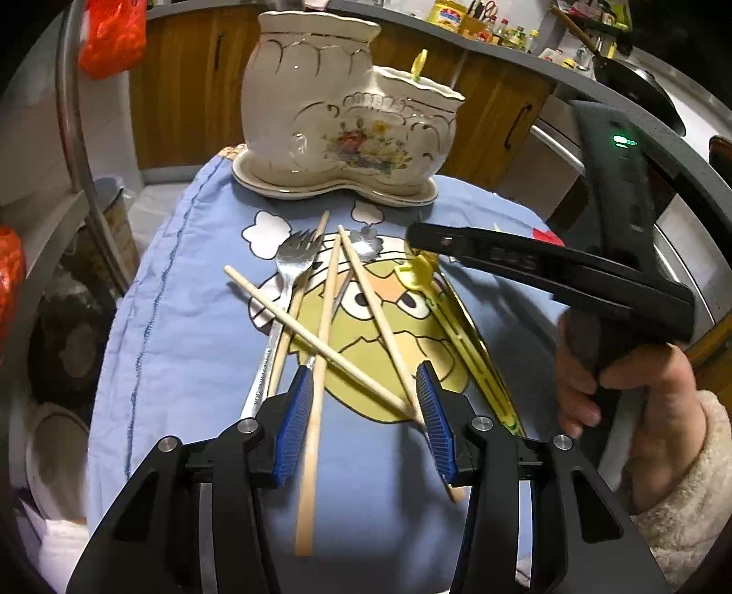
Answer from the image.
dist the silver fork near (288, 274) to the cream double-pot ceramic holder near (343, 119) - 108 millimeters
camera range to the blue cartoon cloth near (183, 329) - 128 millimeters
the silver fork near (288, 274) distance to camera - 156 millimeters
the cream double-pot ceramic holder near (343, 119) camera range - 156 millimeters
